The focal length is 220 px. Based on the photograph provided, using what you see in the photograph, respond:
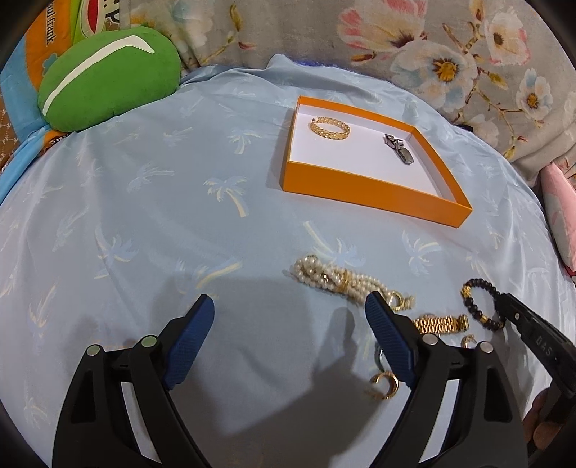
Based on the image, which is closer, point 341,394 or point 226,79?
point 341,394

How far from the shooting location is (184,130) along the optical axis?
0.244 m

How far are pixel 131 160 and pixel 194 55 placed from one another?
39.2 centimetres

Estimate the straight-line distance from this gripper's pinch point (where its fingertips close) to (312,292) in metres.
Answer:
0.016

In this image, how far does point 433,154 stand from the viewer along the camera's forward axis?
0.838 ft

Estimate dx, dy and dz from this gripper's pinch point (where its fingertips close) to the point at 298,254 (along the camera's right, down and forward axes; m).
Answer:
(0.008, -0.020, 0.021)

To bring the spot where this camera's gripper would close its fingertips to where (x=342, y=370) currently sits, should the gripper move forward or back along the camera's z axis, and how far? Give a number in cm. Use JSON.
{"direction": "back", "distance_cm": 2.6}

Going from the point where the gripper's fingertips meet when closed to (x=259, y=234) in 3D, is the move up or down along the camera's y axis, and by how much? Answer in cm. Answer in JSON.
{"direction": "up", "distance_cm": 3.4}

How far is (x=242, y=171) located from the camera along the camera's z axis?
0.203m

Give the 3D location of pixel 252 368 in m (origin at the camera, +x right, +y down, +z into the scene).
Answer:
(-0.019, 0.071, 0.100)

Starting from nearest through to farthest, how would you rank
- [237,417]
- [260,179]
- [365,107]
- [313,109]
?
1. [237,417]
2. [260,179]
3. [313,109]
4. [365,107]

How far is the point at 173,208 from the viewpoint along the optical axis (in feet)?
0.530

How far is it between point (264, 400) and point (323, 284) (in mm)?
77

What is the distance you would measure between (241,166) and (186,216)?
0.080m

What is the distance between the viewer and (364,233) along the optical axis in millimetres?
173

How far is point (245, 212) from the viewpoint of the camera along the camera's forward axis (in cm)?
17.0

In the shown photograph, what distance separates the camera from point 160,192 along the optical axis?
6.73 inches

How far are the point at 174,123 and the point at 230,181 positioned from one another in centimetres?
16.4

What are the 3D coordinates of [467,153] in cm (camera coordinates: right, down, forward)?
(37.3, -16.6, 32.4)

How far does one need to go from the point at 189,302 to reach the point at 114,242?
83mm

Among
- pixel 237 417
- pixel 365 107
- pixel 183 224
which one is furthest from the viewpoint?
pixel 365 107

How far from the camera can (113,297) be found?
107mm

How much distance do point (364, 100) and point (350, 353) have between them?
0.411 m

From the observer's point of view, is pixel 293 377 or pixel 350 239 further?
pixel 350 239

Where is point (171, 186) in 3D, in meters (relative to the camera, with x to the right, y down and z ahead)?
(-0.105, -0.043, 0.178)

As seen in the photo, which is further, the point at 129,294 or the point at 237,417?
the point at 129,294

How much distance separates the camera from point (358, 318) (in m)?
0.127
